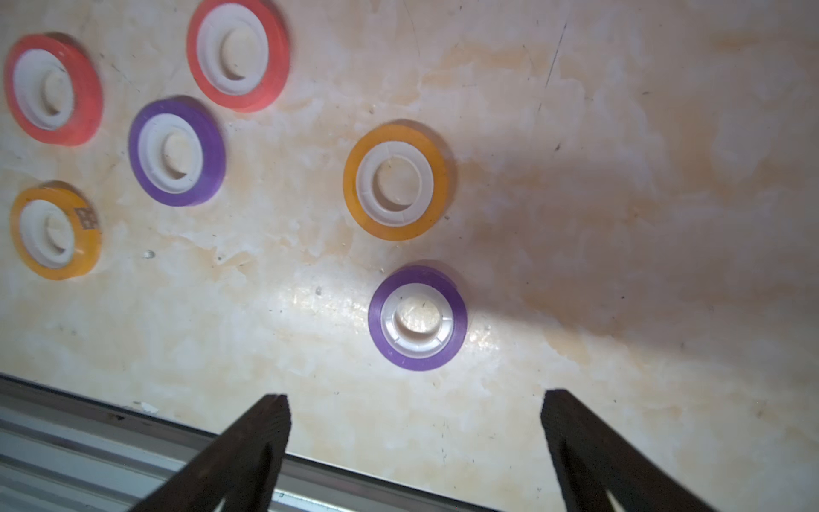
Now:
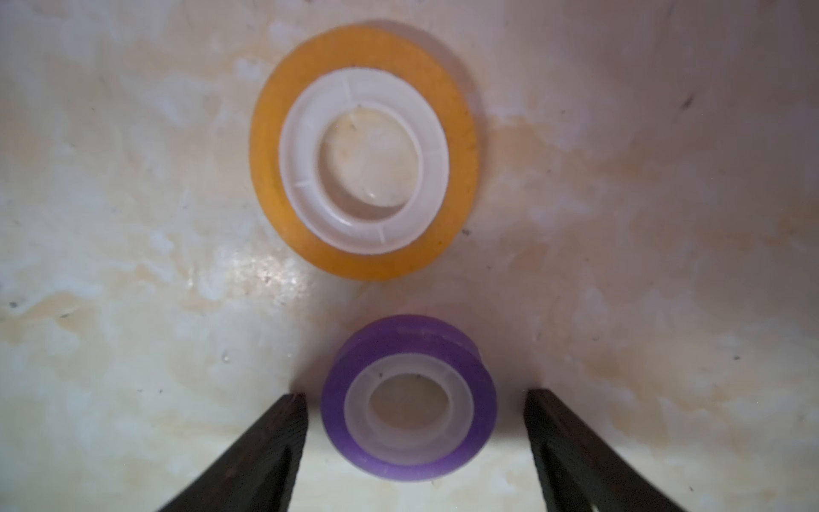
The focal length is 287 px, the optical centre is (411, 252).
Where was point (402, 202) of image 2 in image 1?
[412, 202]
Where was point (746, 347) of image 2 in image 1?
[624, 288]
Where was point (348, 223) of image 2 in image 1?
[386, 211]
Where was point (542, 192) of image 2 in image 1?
[485, 195]
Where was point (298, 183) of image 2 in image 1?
[363, 193]
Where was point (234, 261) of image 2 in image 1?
[328, 235]
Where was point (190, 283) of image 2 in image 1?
[305, 247]
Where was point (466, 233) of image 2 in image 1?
[446, 218]
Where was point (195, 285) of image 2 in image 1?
[307, 248]
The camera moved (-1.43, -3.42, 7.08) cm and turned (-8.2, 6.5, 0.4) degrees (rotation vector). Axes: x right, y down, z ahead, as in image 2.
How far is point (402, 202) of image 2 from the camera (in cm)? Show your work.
Match in image 1: (412, 202)
Lens distortion: small
Without the rotation = (412, 202) rotated by (8.2, -6.5, -0.4) degrees = (378, 158)
Parallax in y = 158 - 202 = -44 px
Pixels from centre = 158 - 252 = -94 px
Depth = (focal length * move down - pixels from centre * move ahead) / parallax = (287 * (-3.42) - (-94) * 7.08) / (-44) = (-981.54 - (-665.52)) / (-44) = -316.02 / (-44) = 7.2 cm
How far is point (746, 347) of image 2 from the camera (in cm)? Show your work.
Match in image 1: (624, 288)
Lens distortion: small
Without the rotation = (624, 288) rotated by (8.2, -6.5, -0.4) degrees = (576, 244)
Parallax in x = 576 - 746 = -170 px
Pixels from centre = 576 - 411 = 165 px
Depth = (focal length * move right - pixels from centre * move ahead) / parallax = (287 * (-1.43) - 165 * 7.08) / (-170) = (-410.41 - 1168.2) / (-170) = -1578.61 / (-170) = 9.3 cm
